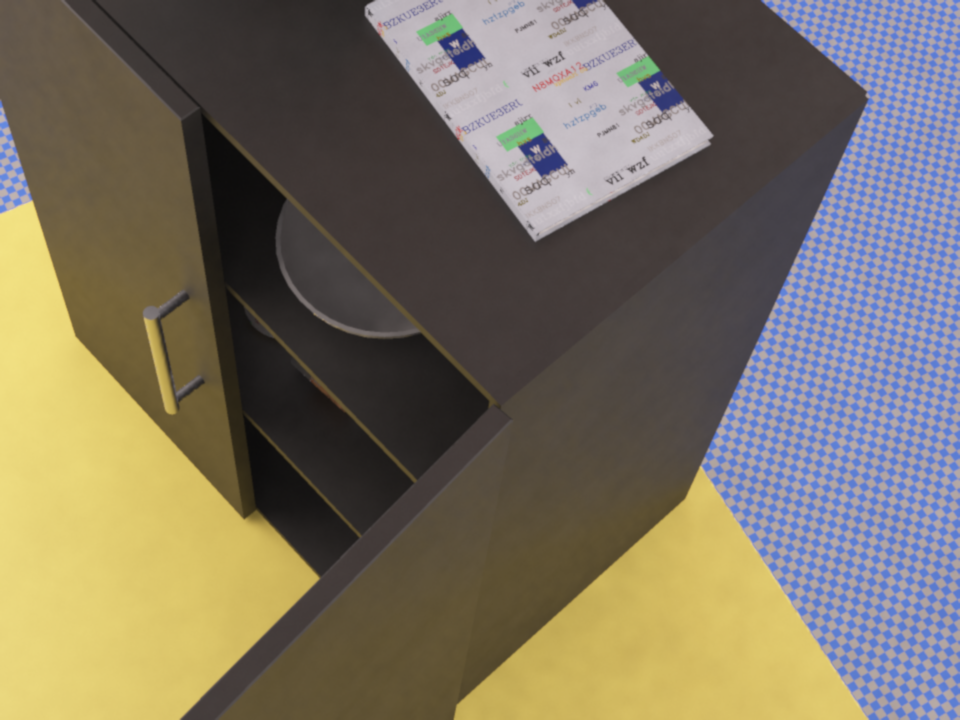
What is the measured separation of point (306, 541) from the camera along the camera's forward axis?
1595 mm

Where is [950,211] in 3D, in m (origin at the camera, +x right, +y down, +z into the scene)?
(0.683, -0.215, 2.601)

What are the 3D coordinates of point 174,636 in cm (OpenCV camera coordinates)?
(-26.6, 24.0, 155.8)

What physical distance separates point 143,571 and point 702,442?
1.655 ft

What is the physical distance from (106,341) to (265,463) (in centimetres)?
18.0

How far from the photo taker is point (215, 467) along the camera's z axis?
5.108 feet

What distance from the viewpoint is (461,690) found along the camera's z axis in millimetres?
1512

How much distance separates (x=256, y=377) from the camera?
4.677ft

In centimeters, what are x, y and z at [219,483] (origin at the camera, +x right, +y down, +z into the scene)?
(-23.1, 10.9, 158.7)

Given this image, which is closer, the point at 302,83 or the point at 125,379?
the point at 302,83

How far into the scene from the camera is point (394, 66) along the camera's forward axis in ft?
3.433

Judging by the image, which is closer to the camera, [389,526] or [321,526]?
[389,526]

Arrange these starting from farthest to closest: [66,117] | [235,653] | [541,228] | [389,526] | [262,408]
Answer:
[235,653] > [262,408] > [66,117] > [541,228] > [389,526]

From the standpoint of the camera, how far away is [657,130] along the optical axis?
102.8 centimetres

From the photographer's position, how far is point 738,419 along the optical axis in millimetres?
2436

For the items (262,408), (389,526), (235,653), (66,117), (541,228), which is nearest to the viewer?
(389,526)

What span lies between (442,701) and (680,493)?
320 mm

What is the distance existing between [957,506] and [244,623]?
118.7cm

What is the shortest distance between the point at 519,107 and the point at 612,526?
0.531m

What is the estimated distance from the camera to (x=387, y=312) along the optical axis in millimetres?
1212

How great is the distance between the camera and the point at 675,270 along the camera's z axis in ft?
3.339

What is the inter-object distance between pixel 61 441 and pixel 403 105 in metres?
0.718
